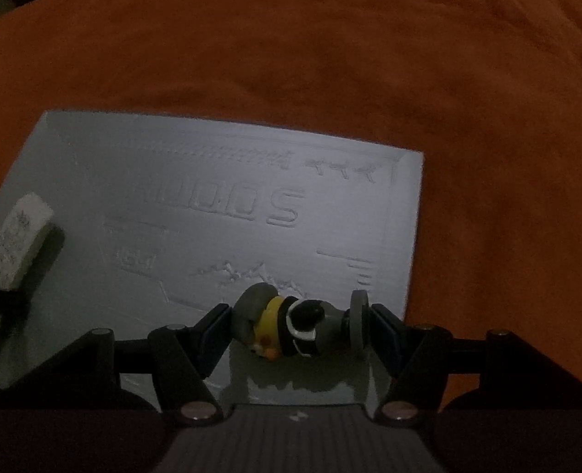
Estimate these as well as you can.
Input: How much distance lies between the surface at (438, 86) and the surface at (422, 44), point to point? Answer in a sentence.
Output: The surface at (438, 86) and the surface at (422, 44) are 60 mm apart.
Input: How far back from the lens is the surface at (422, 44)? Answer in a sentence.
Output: The distance from the camera to the surface at (422, 44) comes out to 277 mm.
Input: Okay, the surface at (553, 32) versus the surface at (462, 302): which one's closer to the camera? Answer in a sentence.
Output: When the surface at (553, 32) and the surface at (462, 302) are compared by distance to the camera, the closer is the surface at (462, 302).
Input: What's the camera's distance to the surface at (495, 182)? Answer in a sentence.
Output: The camera sees the surface at (495, 182) at a depth of 221 mm.
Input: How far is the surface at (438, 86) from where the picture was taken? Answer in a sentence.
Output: In camera coordinates, the surface at (438, 86) has a depth of 257 mm.
